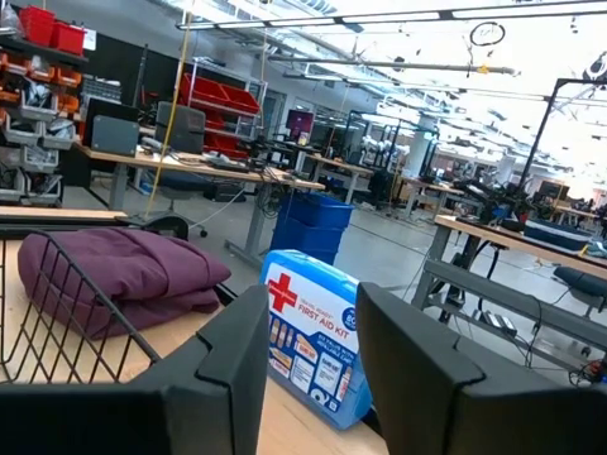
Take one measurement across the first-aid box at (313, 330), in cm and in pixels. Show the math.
Real size ≈ 16.3 cm
Endpoints: (304, 254), (324, 419)
Size in pixels = √((324 − 304)² + (419 − 254)²) = 166 px
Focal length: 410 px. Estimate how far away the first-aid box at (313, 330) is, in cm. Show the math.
Distance = focal length × real size / size in pixels = 410 × 16.3 / 166 = 40.3 cm
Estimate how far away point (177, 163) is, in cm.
240.9
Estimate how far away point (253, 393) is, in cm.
7.7
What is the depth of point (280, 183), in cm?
287.9
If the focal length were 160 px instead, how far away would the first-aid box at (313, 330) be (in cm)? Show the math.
Distance = focal length × real size / size in pixels = 160 × 16.3 / 166 = 15.7 cm
